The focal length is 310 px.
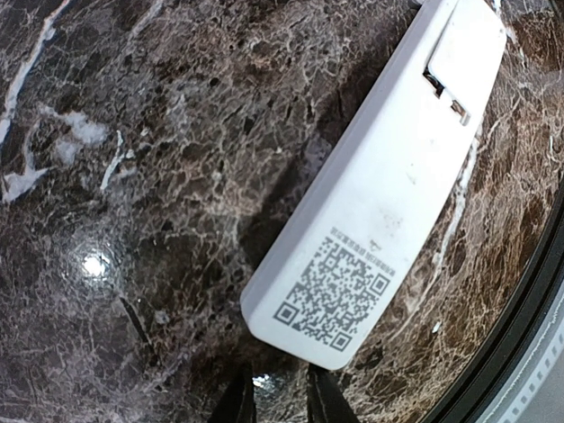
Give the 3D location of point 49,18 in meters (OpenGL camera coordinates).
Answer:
(-0.079, 0.066, -0.070)

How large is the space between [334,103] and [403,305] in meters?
0.08

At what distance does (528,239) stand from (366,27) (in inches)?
5.43

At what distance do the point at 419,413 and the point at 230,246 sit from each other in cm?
13.0

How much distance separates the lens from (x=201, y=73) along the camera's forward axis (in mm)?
86

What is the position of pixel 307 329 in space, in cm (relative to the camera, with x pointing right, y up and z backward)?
(0.7, -3.2, -7.8)

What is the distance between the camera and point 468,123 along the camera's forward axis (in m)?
0.09

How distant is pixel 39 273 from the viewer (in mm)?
78

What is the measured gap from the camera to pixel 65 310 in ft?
0.27

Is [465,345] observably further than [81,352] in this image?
Yes

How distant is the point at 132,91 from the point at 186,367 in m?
0.09

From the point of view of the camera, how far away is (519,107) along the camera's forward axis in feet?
0.41

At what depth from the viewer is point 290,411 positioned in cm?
10.4

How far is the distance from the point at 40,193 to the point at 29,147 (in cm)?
1.6

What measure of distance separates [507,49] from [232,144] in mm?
155

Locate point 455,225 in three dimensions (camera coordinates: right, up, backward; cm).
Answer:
(7.3, -0.6, -11.5)

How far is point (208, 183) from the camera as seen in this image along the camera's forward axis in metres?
0.09

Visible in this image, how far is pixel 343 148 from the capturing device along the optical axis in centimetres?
8.6

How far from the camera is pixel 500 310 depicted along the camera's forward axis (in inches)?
5.16

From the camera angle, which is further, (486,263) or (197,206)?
(486,263)

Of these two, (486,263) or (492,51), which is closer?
(492,51)
